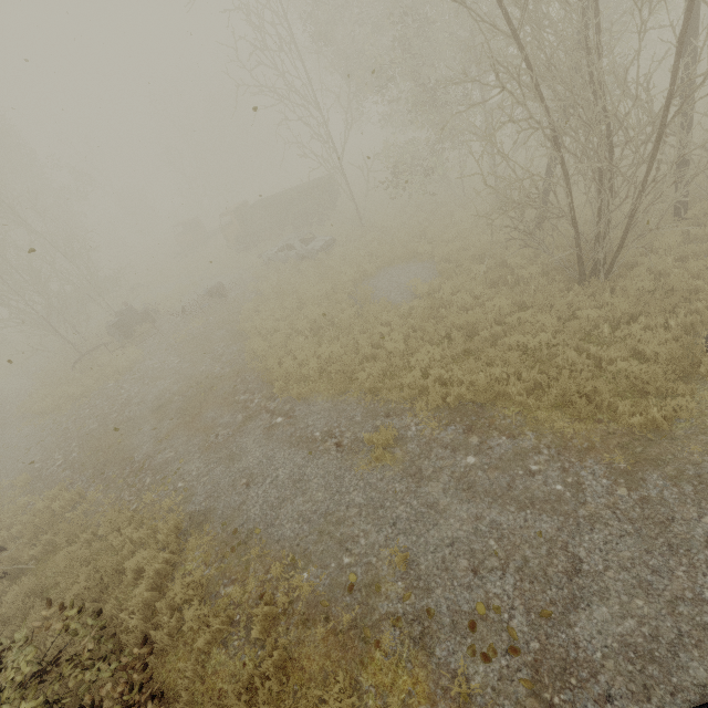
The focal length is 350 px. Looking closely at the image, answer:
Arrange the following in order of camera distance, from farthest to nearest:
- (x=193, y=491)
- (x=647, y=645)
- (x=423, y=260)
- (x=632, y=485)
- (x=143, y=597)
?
(x=423, y=260)
(x=193, y=491)
(x=143, y=597)
(x=632, y=485)
(x=647, y=645)

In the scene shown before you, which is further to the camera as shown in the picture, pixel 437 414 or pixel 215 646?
pixel 437 414

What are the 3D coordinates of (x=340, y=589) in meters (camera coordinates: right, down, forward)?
(-0.22, 3.70, 5.57)

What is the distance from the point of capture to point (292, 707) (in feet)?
13.9

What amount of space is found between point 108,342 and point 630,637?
21.4 meters

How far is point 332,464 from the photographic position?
7582mm

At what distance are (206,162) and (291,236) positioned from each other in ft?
92.4

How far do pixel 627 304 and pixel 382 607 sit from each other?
7425 millimetres

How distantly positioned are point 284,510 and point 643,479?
20.1 ft

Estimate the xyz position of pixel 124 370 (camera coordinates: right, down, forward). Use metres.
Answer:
(-10.01, 0.70, 15.44)

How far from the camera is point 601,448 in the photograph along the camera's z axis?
591 centimetres

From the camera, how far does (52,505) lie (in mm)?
9219

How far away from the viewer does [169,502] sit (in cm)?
816

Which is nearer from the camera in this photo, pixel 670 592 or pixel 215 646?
pixel 670 592

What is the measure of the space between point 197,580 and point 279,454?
113 inches

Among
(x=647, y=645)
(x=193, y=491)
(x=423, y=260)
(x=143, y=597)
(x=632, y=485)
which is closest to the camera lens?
(x=647, y=645)

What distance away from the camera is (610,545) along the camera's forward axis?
15.9 feet

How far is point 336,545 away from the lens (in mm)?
6141

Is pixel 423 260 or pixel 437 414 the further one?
pixel 423 260

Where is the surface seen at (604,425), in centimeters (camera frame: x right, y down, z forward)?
(439, 125, 620)

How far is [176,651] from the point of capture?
5684mm

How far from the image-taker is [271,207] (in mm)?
22406

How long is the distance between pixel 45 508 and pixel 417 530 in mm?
10123
